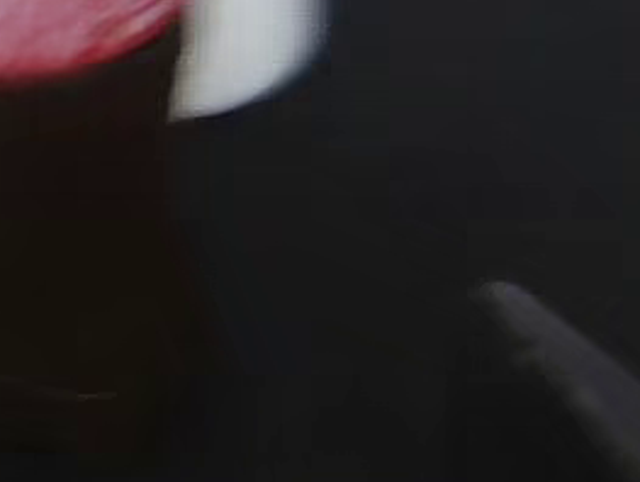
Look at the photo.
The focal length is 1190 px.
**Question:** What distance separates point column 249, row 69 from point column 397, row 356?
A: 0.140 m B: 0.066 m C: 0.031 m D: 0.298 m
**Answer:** A

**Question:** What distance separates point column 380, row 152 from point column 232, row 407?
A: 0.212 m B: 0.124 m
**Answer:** B

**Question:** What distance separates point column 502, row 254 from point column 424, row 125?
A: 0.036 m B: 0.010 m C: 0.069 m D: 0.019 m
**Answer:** C

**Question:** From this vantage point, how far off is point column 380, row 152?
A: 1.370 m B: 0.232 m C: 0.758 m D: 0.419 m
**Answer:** D

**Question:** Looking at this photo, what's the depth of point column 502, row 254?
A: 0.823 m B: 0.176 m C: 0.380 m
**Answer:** C

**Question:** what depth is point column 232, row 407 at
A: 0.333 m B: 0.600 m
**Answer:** A

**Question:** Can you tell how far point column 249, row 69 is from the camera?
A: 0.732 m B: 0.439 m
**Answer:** B

